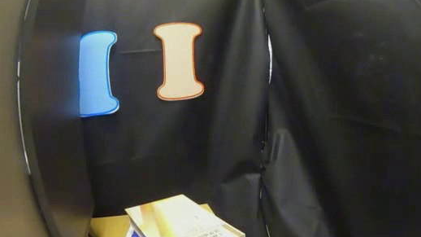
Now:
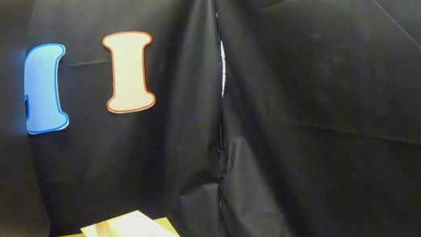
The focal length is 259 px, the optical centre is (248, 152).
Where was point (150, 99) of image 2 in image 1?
[199, 88]
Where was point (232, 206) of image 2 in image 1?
[272, 196]
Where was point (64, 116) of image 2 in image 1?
[115, 100]
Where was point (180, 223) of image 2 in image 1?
[219, 210]
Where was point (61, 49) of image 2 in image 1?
[113, 37]
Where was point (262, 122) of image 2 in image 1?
[308, 116]
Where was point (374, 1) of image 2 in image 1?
[417, 2]
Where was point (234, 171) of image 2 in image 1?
[276, 162]
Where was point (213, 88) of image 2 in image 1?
[260, 80]
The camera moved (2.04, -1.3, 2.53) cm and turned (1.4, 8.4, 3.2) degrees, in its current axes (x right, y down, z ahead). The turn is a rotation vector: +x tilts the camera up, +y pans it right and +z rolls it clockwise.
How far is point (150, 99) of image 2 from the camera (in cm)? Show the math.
In image 1: (199, 88)
Lens distortion: too large to triangulate
Estimated depth ≈ 82.0 cm
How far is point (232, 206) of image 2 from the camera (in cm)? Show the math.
In image 1: (272, 196)
Lens distortion: too large to triangulate
Estimated depth ≈ 89.4 cm
